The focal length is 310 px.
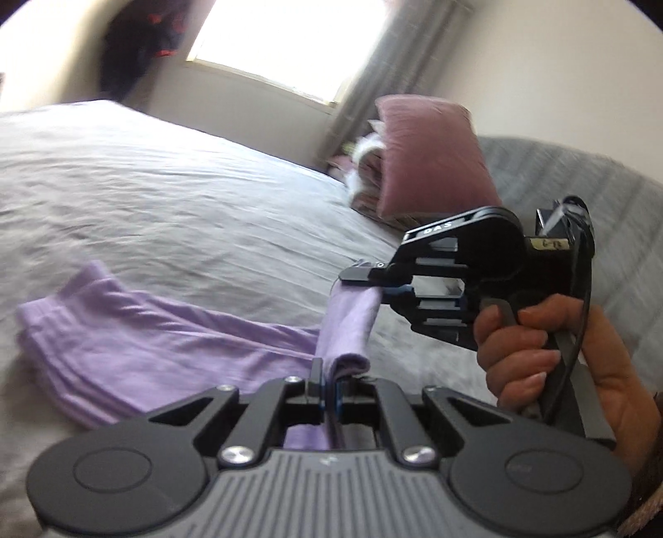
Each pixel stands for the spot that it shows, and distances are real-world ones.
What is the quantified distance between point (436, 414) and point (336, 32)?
9.993 ft

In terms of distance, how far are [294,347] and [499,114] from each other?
1827mm

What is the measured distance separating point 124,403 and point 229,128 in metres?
2.655

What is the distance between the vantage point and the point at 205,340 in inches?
9.72

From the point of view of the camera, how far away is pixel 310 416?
9.8 cm

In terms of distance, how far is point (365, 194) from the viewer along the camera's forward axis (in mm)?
1101

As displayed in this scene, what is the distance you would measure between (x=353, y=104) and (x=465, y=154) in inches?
65.91

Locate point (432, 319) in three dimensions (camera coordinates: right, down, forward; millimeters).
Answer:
(82, 22, 236)

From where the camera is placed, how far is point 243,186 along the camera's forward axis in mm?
756

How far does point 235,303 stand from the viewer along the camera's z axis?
32.1 cm

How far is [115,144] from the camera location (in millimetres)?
638

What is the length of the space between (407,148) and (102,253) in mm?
945

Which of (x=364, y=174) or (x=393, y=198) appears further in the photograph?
(x=364, y=174)

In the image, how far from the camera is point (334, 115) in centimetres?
221.9

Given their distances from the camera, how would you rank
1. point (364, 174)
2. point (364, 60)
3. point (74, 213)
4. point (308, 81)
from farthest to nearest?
point (308, 81) → point (364, 60) → point (364, 174) → point (74, 213)

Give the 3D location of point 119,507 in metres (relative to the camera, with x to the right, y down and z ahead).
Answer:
(-0.039, 0.040, 0.037)

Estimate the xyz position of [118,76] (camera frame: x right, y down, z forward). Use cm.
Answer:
(-157.1, -161.2, 148.2)

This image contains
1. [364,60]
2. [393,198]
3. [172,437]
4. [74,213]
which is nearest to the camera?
[172,437]

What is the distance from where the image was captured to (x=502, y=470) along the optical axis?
0.164 feet

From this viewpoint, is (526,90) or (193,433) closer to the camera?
(193,433)

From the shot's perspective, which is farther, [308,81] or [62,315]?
[308,81]

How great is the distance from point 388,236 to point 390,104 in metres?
0.642

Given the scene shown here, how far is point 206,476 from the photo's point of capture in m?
0.051
